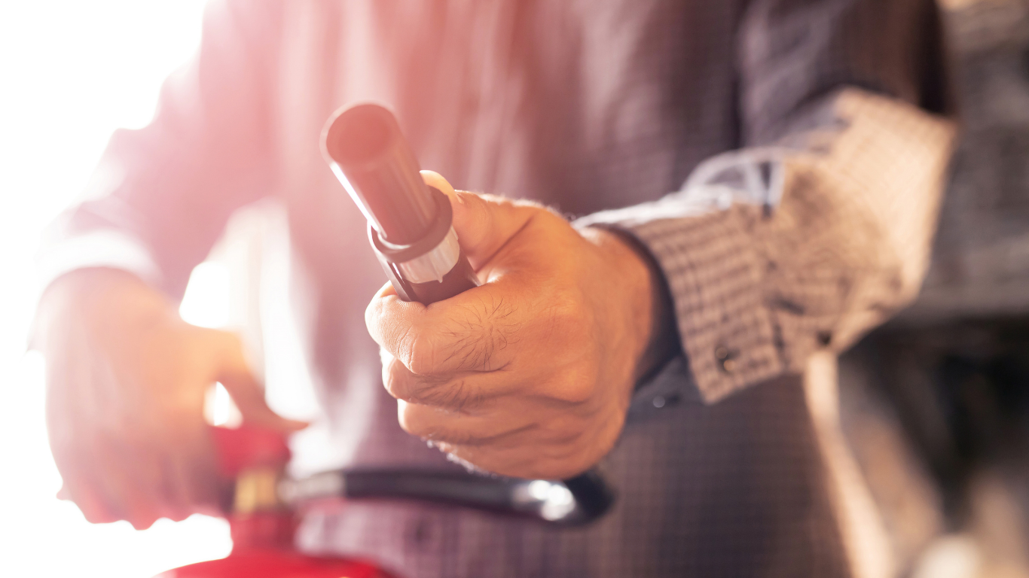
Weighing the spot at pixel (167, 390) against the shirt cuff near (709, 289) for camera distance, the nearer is the shirt cuff near (709, 289).
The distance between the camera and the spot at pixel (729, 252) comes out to 38.8 cm.
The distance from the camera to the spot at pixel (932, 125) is 54.2 cm.
